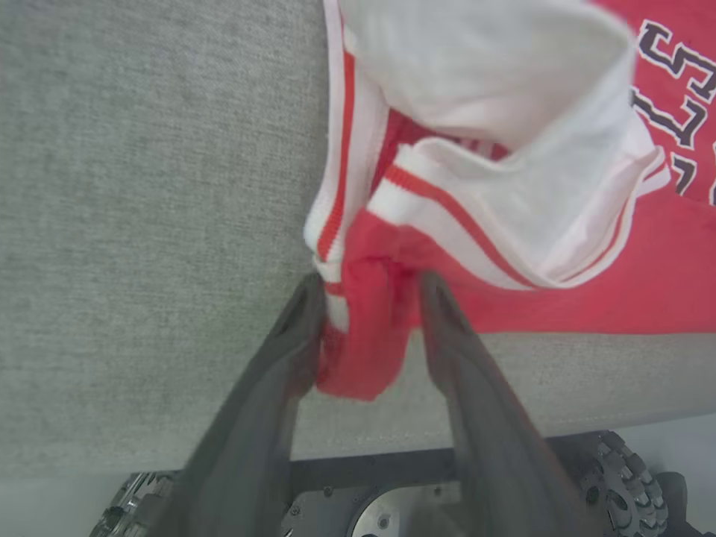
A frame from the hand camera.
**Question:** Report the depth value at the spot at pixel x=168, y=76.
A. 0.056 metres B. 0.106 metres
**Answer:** B

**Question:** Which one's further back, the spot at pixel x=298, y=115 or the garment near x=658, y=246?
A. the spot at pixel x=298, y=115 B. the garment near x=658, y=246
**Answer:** B

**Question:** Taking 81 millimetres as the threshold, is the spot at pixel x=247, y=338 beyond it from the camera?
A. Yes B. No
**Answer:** A

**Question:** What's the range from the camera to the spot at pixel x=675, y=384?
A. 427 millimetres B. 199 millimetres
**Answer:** B

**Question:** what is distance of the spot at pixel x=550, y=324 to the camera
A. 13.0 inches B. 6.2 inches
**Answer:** B

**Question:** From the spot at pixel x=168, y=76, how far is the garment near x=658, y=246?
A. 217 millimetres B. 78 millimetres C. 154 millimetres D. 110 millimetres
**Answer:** A

